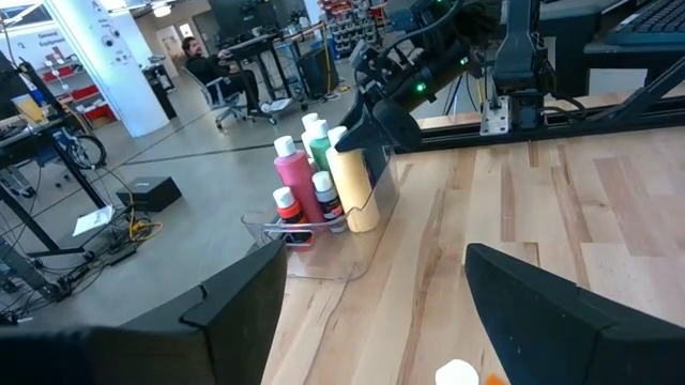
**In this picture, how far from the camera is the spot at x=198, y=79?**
445.4 cm

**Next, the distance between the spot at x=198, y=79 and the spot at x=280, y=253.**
497.9 cm

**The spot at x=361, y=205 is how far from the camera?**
51.7 cm

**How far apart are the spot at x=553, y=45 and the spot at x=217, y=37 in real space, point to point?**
414.4 cm

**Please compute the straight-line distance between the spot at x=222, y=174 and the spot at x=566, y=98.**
313.7 cm

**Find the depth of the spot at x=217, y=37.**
408.2 cm

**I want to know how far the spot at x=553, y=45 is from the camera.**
78.3 cm

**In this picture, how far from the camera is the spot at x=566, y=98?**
63.1 cm

